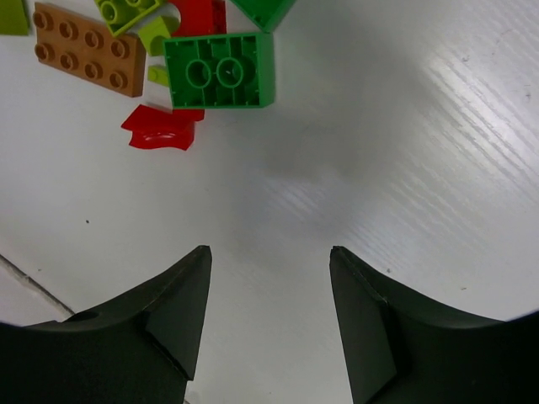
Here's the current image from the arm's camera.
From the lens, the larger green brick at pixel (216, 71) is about 154 millimeters away.
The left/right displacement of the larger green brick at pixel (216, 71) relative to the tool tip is 24 millimeters to the left.
